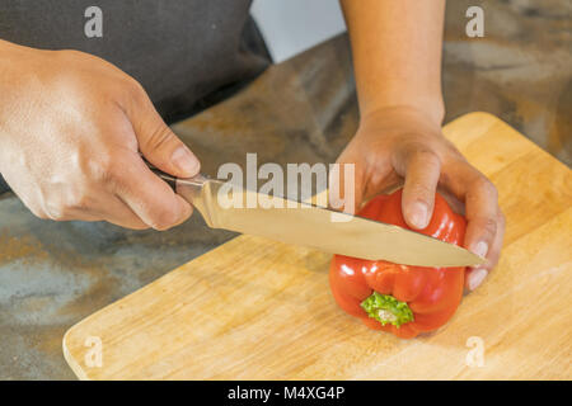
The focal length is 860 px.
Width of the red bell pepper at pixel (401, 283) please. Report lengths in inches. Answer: ~3.6 in
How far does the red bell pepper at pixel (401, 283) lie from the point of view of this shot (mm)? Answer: ~568 mm
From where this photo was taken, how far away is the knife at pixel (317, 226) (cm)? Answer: ~56.4 cm
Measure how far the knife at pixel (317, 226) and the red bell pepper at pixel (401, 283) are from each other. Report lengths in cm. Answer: ~6.7 cm
